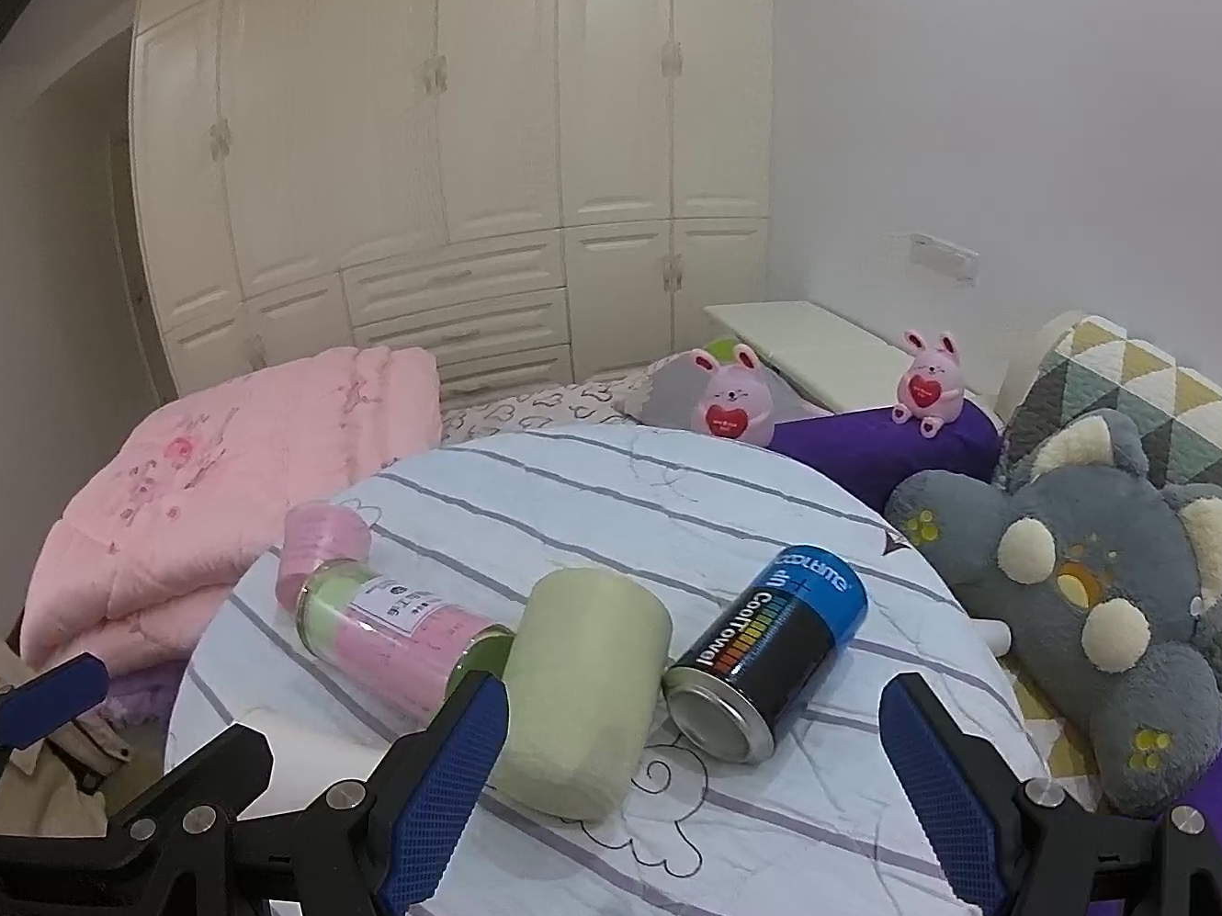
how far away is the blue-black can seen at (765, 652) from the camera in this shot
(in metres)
About 0.250 metres.
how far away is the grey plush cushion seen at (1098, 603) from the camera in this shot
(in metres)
About 0.577 metres.
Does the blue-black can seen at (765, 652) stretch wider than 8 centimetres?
nope
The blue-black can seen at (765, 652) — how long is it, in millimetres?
close to 123 millimetres
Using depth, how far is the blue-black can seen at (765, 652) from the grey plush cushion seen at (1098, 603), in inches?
About 22.9 inches, straight-line.
